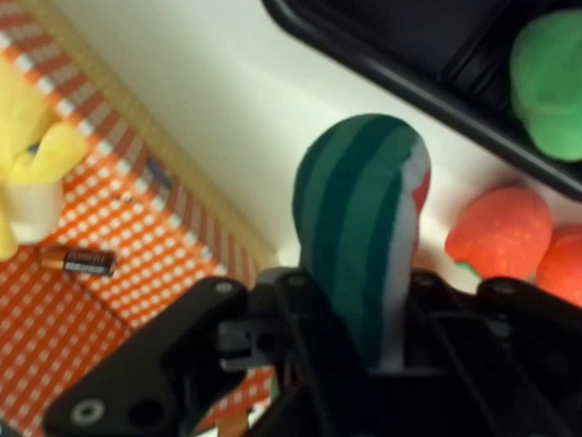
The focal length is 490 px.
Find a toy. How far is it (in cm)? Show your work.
Location: (497, 241)
Edges: (479, 275), (528, 189)
Apparent size = sqrt((528 - 479)^2 + (275 - 189)^2) = 99 px
Physical size: about 5.5 cm
Depth = focal length * physical size / apparent size = 490 * 5.5 / 99 = 27.2 cm
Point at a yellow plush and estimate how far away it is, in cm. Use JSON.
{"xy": [14, 150], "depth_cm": 24.7}
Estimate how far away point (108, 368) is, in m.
0.095
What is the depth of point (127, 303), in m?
0.364
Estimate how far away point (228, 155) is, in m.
0.301
